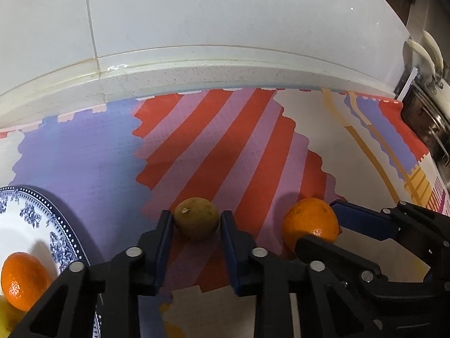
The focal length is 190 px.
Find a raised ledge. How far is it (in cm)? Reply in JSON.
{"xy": [198, 62], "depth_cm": 19.4}
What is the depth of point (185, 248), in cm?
12.1
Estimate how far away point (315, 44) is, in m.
0.200
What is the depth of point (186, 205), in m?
0.118
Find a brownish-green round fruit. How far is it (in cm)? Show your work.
Location: (196, 218)
Endpoints: (180, 202), (212, 234)
Size in pixels = sqrt((212 - 180)**2 + (234 - 202)**2) = 45 px
Real size ~ 2.8 cm
Distance = focal length * real size / size in pixels = 190 * 2.8 / 45 = 11.8 cm
